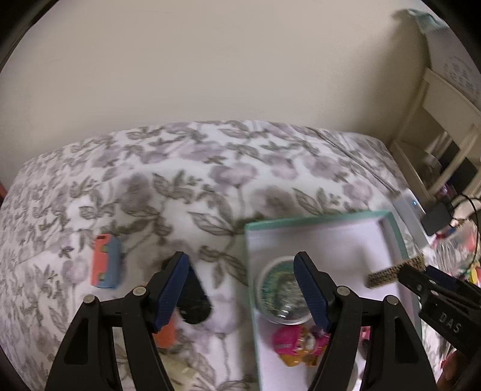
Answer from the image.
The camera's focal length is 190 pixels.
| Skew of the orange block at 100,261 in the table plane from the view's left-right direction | 83° |
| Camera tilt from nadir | 36° |
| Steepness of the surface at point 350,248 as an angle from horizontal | 0° |
